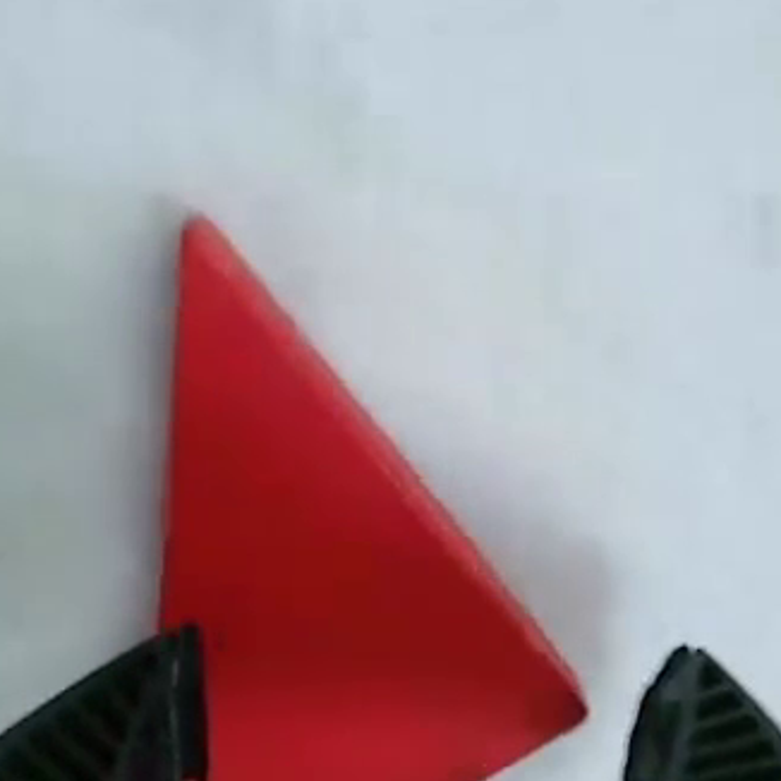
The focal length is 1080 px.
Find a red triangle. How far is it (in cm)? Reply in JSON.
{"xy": [382, 679], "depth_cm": 12.3}
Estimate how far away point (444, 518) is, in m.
0.118
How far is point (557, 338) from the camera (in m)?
0.113
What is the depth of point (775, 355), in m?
0.114
